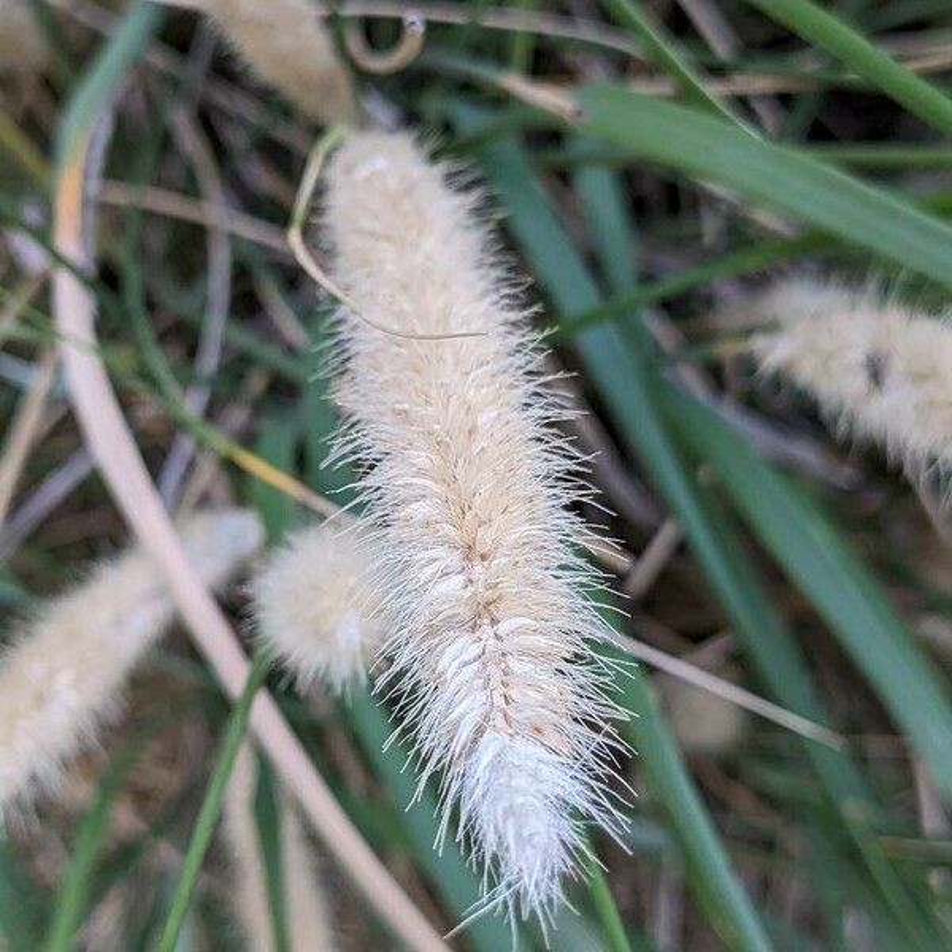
**Question:** What's the spatial distance between the green grass blade at (x=673, y=476) and the curved dry stem at (x=391, y=54)?
**Answer:** 58 millimetres.

**Question:** Find the distance between the surface at (x=149, y=557) and the camera.
**Answer:** 181 millimetres.

**Question:** How far from the camera would you say the curved dry stem at (x=391, y=54) is?
**Answer:** 196 millimetres.

**Question:** What's the difference between how far the green grass blade at (x=673, y=476) is and how far the surface at (x=462, y=671) is from the camera?
**Answer:** 78 millimetres.

**Question:** Next: the surface at (x=49, y=811) or the dry grass blade at (x=730, y=692), which is closer to the camera?
**Answer:** The dry grass blade at (x=730, y=692).

